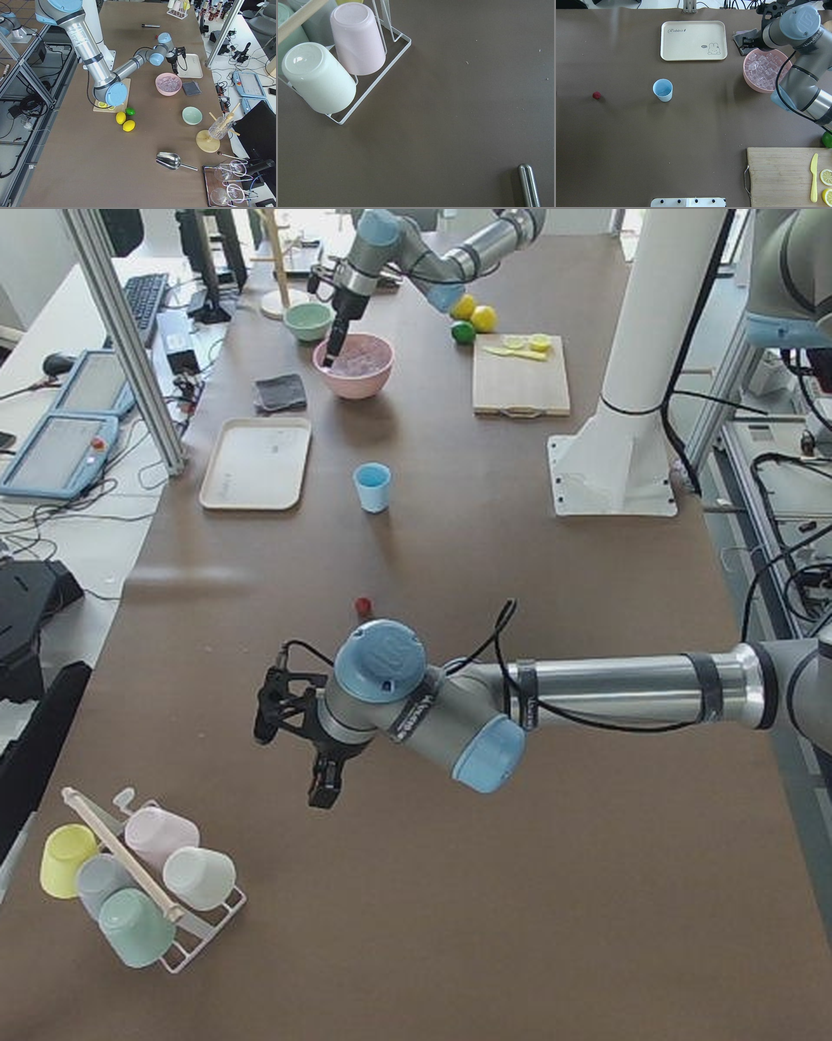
depth reading for point column 516, row 43: 18.1 in
measured depth of point column 370, row 120: 15.1 in
est. distance point column 516, row 43 to point column 317, row 34: 16.3 in
distance from camera to point column 517, row 154: 15.0 in
distance from camera to point column 353, row 112: 15.2 in
deeper object, point column 454, row 63 vs point column 317, row 34: Point column 454, row 63
